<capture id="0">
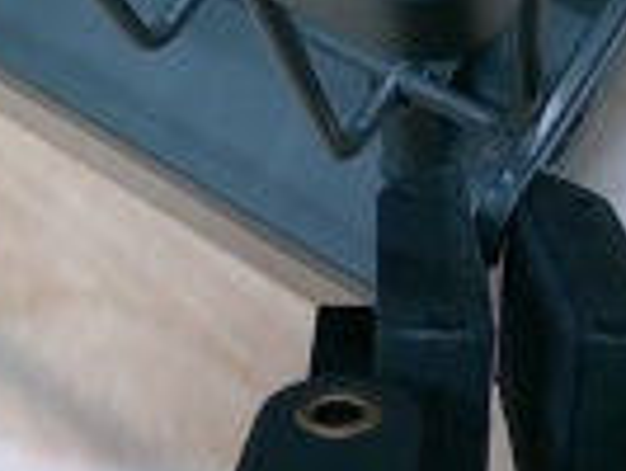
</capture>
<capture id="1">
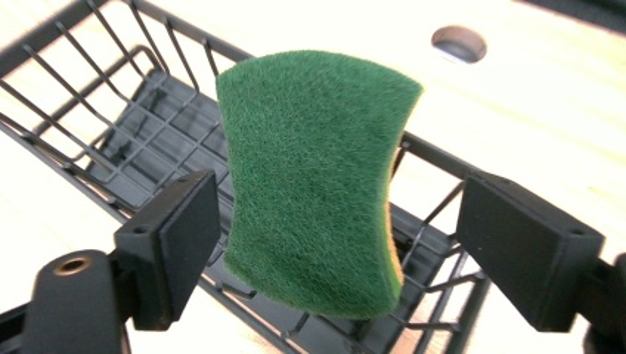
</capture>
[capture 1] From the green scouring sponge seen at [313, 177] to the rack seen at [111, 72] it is 16.8 cm.
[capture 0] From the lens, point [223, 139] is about 16.3 cm away.
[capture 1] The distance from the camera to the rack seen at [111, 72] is 20.2 cm.
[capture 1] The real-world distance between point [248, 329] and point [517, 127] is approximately 24.7 cm.
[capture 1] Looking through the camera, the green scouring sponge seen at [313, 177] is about 11.6 cm away.
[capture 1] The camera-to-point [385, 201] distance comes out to 11.3 cm.
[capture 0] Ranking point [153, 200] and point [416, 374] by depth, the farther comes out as point [153, 200].
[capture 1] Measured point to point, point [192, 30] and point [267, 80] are 7.7 cm apart.
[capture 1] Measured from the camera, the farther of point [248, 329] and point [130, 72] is point [130, 72].
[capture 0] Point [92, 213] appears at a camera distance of 16.8 cm.
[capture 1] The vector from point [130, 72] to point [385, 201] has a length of 26.8 cm.
